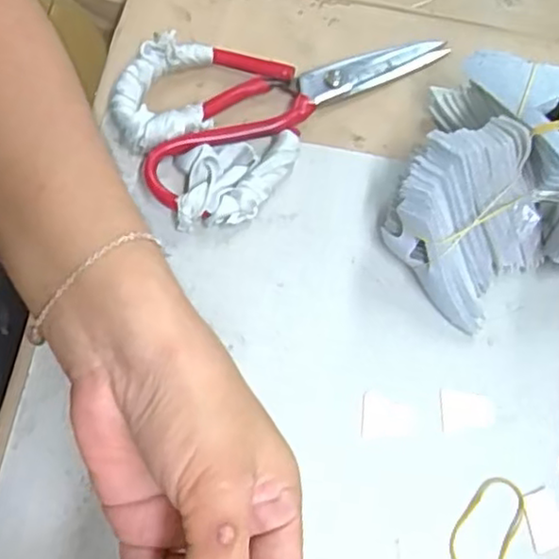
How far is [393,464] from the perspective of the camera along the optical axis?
372mm

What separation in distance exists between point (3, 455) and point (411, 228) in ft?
0.834

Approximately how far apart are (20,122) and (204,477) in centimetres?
15.5

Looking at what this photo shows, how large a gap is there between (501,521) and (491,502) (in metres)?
0.011

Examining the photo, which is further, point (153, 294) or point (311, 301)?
point (311, 301)

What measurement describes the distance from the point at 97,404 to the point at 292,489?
77 millimetres

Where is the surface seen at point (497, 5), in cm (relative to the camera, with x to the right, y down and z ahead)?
(16.0, -20.2, 49.7)

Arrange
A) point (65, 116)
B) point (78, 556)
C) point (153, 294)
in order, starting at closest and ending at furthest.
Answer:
point (153, 294) < point (65, 116) < point (78, 556)

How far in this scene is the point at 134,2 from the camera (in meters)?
0.456

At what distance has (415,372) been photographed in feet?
1.269

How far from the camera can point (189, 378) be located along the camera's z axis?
22.3 centimetres

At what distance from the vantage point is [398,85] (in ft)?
1.441

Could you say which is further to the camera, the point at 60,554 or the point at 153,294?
the point at 60,554

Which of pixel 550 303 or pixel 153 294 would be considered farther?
pixel 550 303

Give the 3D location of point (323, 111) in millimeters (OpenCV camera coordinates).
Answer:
(28, -107, 430)

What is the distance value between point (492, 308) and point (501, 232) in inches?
1.75

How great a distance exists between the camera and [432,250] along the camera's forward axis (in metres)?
0.371

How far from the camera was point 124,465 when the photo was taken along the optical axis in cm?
24.7

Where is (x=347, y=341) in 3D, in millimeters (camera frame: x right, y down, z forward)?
(39, 36, 391)

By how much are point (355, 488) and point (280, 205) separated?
17.0 centimetres

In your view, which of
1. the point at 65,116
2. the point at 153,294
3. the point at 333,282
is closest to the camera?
the point at 153,294

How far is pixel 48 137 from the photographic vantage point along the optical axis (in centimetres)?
26.7

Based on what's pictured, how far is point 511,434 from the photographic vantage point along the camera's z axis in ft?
1.240
